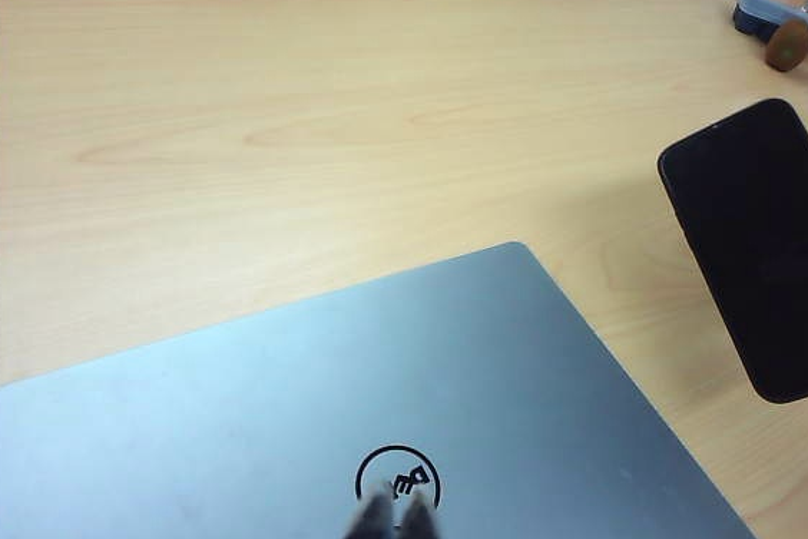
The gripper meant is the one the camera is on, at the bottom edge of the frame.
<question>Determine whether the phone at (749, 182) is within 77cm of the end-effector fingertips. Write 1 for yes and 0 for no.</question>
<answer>1</answer>
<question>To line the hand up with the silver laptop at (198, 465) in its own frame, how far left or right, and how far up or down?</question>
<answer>left: 10.5cm and down: 13.5cm</answer>
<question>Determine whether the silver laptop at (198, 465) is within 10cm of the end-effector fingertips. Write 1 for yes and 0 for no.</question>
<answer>0</answer>
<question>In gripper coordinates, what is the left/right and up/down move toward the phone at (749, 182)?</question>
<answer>right: 17.2cm and down: 6.6cm</answer>
